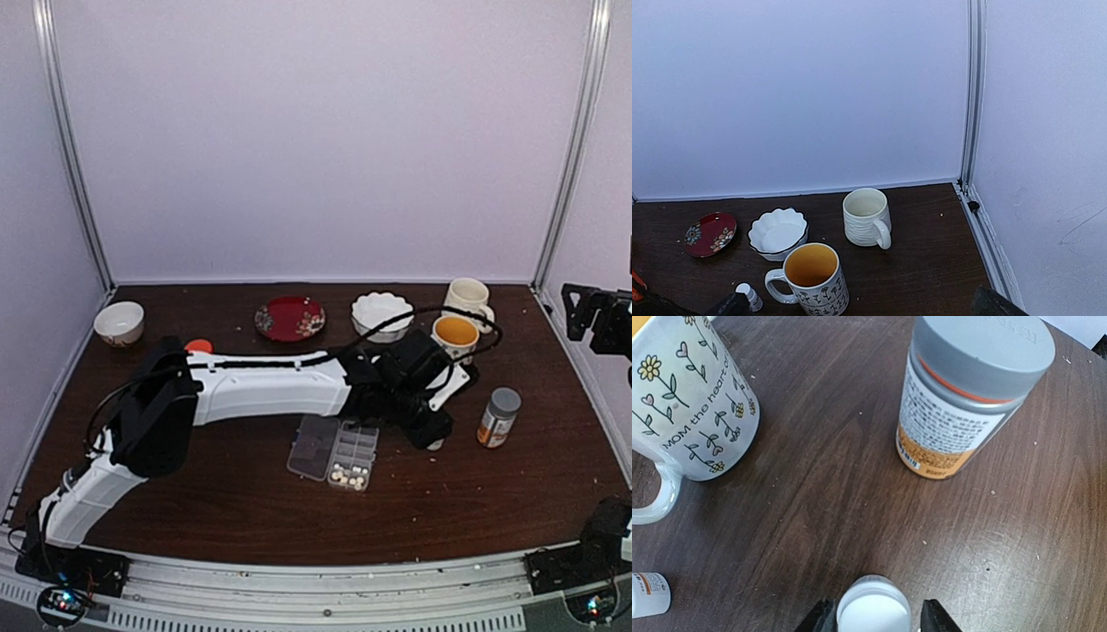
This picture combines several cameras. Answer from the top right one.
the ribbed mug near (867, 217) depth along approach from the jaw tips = 14.2 in
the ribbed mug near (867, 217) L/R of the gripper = Right
